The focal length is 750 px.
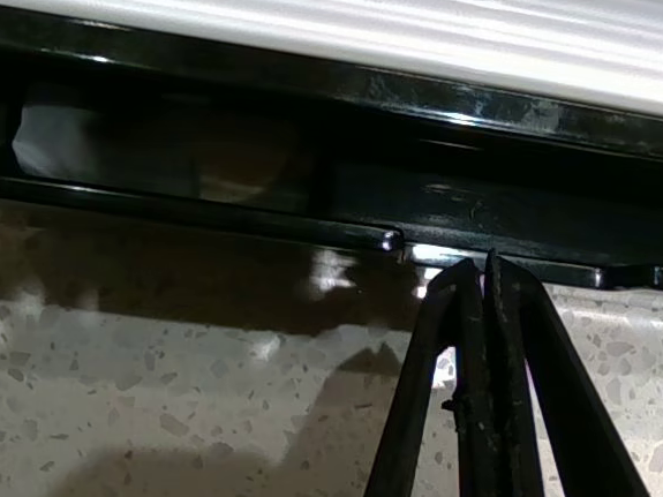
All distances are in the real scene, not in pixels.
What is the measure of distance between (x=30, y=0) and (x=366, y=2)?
0.049 metres

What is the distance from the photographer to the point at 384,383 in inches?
6.99

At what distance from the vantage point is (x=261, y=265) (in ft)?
0.590

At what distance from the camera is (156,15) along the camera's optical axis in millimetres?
119

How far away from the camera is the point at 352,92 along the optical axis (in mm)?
118

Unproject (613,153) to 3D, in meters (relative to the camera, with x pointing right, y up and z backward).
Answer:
(0.045, 0.015, -0.118)

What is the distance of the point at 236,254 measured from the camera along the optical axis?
18.0 cm

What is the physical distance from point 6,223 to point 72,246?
15 millimetres

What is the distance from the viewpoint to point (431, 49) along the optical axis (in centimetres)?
11.9

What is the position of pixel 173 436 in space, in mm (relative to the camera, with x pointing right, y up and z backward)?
(-36, -44, -175)

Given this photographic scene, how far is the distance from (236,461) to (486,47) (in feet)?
0.357

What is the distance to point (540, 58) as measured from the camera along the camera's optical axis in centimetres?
11.9

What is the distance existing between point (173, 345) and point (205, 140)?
0.051m

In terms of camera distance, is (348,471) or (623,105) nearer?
(623,105)

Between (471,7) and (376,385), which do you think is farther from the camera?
(376,385)

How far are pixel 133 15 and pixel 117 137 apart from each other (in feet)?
0.131

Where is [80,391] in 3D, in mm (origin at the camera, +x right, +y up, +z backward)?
(-57, -33, -175)

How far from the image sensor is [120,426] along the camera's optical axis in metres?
0.175

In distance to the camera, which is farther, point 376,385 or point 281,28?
point 376,385

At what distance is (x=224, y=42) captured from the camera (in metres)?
0.118
